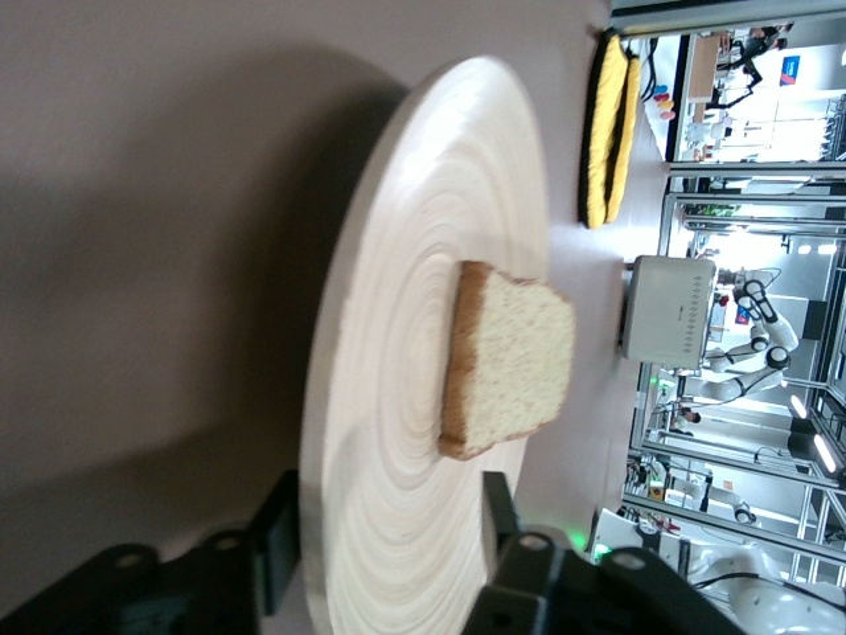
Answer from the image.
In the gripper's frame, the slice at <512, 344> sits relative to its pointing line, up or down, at 34 millimetres up.
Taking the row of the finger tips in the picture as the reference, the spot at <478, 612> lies below it.
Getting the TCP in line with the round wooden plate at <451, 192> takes 22 millimetres right and 119 millimetres up.
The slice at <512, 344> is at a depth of 327 millimetres.
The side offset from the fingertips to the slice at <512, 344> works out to 64 millimetres right.
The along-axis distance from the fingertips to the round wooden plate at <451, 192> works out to 104 millimetres.
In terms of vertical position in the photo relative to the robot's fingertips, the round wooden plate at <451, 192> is further up.
